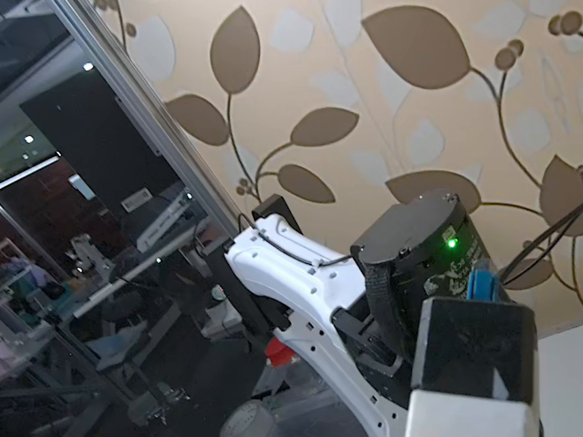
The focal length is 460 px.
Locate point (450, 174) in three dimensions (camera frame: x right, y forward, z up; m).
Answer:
(0.255, 0.694, 0.066)

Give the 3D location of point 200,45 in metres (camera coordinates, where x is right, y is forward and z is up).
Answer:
(-0.124, 0.764, 0.240)

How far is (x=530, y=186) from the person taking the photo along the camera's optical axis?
2.138 ft

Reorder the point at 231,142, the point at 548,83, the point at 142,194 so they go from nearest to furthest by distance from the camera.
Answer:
the point at 548,83, the point at 231,142, the point at 142,194

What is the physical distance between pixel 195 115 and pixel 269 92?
0.462 ft

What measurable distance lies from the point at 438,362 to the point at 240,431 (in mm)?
943

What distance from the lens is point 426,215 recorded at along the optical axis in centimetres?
22.9

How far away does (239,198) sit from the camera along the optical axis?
0.861 meters

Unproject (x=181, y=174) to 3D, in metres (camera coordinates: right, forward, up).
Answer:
(-0.174, 0.863, 0.067)

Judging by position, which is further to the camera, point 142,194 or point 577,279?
point 142,194

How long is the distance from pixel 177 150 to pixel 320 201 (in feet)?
0.813

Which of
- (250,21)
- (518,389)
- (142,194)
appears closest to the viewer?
(518,389)

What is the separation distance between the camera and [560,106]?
0.590 m

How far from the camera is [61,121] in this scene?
96.9 cm

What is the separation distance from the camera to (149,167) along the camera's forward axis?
1.031 m

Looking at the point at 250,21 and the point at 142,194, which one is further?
the point at 142,194

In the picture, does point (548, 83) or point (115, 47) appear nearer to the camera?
point (548, 83)

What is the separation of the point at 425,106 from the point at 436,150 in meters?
0.066

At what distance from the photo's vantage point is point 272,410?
3.414 feet

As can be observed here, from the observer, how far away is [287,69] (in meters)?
0.726

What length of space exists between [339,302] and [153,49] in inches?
23.12

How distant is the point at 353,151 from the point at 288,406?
1.857ft

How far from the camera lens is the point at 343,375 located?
0.509m
